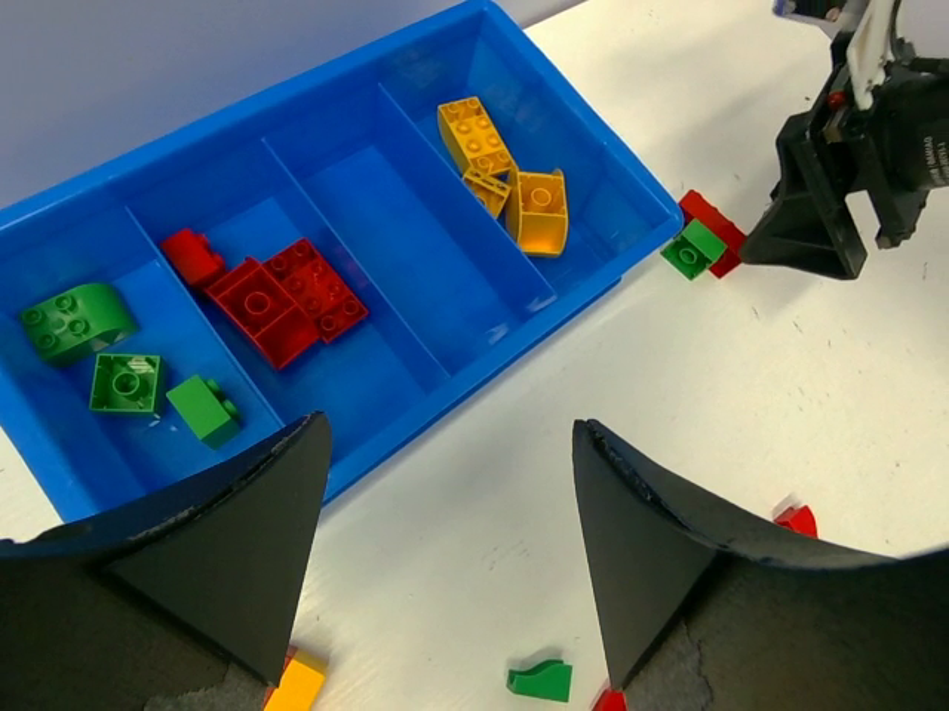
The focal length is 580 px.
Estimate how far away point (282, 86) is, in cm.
31.8
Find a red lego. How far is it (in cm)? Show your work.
Location: (199, 265)
Edge pixels: (176, 233), (212, 281)
Span in pixels = √((212 - 176)² + (281 - 233)²) = 60 px
Real span ≈ 3.3 cm
Distance = focal length × real span / span in pixels = 580 × 3.3 / 60 = 31.9 cm
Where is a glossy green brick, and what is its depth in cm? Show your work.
Location: (697, 248)
Edge pixels: (676, 268), (712, 233)
Span in pixels = √((712 - 676)² + (268 - 233)²) = 50 px
Real span ≈ 3.6 cm
Distance = focal length × real span / span in pixels = 580 × 3.6 / 50 = 41.8 cm
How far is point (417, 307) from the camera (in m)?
0.382
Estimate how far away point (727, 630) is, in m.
0.062
